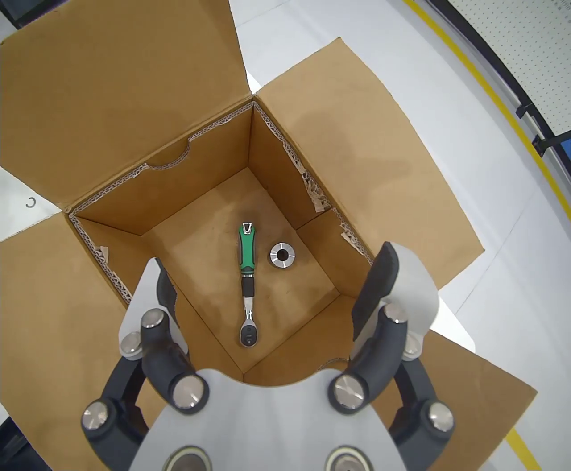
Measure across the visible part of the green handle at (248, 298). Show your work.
Real span ≈ 19.7 cm
Endpoints: (247, 221), (249, 347)
Span in the image = sqrt((249 - 247)^2 + (347 - 221)^2) = 126 px
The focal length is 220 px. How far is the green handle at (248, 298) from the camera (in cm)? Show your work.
Distance from the camera = focal length * real span / span in the image = 220 * 19.7 / 126 = 34.4 cm
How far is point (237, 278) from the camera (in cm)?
36.6
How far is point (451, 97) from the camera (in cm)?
131.2
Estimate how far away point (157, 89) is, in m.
0.184
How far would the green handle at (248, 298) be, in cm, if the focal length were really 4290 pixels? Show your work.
Distance from the camera = focal length * real span / span in the image = 4290 * 19.7 / 126 = 670.7 cm
